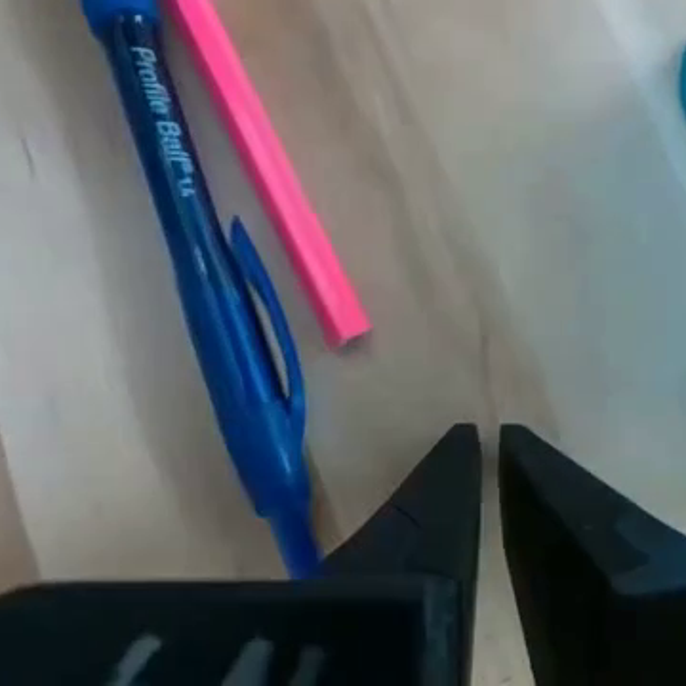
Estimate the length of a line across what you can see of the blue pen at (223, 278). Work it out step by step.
Actual span ≈ 1.4 cm
Opposite edges: (180, 293), (262, 266)
Apparent span = √((262 − 180)² + (293 − 266)²) = 86 px
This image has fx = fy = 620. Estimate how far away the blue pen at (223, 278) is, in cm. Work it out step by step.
Distance = focal length × actual span / apparent span = 620 × 1.4 / 86 = 10.1 cm
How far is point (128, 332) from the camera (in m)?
0.102
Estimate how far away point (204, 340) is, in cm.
9.9
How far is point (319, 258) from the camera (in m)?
0.108
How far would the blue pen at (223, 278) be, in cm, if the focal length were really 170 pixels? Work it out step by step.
Distance = focal length × actual span / apparent span = 170 × 1.4 / 86 = 2.8 cm
